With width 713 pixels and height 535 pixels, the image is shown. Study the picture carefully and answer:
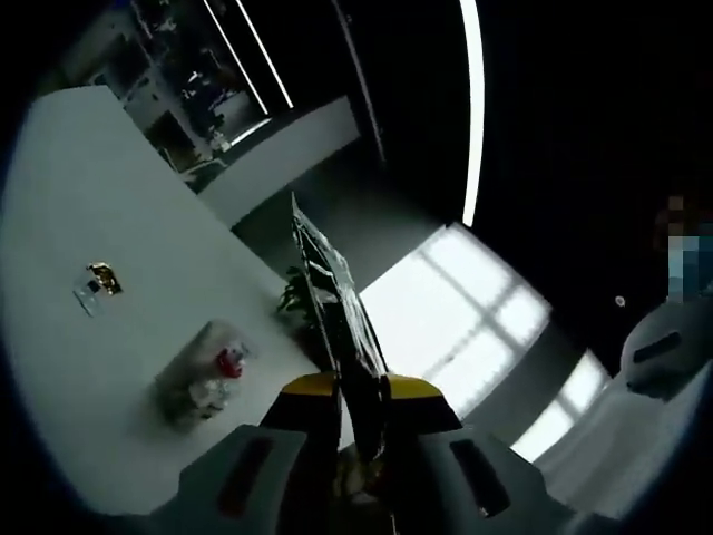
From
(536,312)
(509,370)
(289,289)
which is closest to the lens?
(289,289)

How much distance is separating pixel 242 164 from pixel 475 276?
3.03 m

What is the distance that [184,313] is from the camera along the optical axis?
399mm

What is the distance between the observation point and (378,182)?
3.42 metres

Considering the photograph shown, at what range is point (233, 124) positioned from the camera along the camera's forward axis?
11.954 ft

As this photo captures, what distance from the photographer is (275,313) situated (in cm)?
100.3

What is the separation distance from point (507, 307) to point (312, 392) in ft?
8.81

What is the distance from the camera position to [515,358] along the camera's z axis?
191.7 cm

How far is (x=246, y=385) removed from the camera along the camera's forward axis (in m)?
0.44

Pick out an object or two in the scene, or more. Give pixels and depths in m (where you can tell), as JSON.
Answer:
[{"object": "dark sachet", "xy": [339, 334], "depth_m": 0.094}, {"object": "white table", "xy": [100, 178]}, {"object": "bag", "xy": [206, 373], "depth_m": 0.224}]

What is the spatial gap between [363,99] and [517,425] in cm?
413.0

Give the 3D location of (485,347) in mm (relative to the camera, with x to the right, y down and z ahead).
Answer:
(1271, 821, 2081)

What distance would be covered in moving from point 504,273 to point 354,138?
2.69 metres

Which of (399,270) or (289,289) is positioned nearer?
(289,289)

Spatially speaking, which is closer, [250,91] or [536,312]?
[536,312]

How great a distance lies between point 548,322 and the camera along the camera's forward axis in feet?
6.40

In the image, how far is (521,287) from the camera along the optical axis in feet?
7.34

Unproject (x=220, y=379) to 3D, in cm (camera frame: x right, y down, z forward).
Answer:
(-17.7, 14.1, 23.2)
